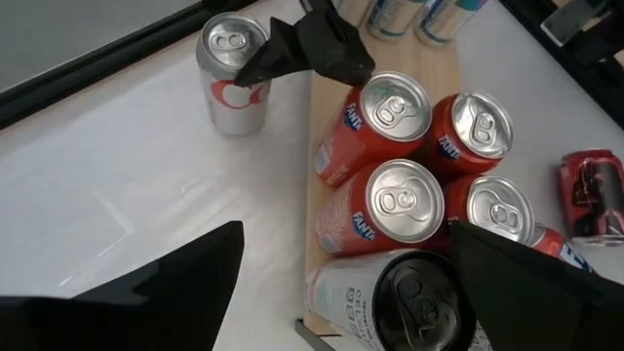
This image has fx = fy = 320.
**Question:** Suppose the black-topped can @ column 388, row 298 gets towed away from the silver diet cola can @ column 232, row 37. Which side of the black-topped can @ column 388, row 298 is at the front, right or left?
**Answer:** right

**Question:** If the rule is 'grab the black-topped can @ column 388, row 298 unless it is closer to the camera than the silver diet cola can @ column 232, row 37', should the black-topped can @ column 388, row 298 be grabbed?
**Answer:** no

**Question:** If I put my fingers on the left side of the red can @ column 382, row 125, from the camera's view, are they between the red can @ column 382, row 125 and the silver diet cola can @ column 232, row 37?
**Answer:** yes

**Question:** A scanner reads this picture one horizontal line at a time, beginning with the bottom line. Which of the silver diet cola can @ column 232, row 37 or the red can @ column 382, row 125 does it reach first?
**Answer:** the red can

